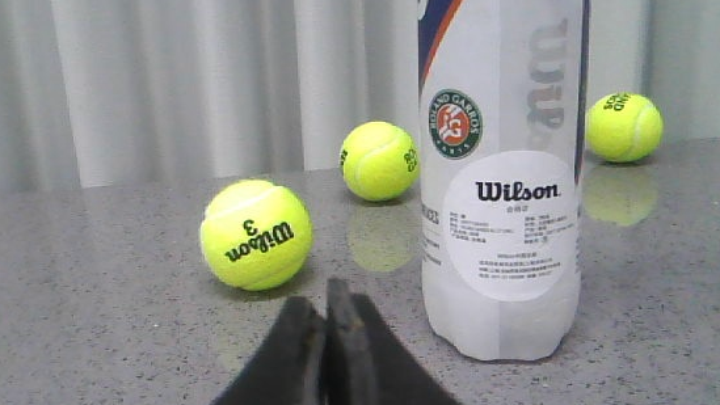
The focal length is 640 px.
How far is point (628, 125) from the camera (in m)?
0.589
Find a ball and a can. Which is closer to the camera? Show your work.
Ball: at (255, 235), depth: about 36.7 cm
Can: at (502, 129), depth: about 26.8 cm
Comparison: 26.8 < 36.7
Answer: can
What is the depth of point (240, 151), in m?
0.666
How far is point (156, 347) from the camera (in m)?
0.339
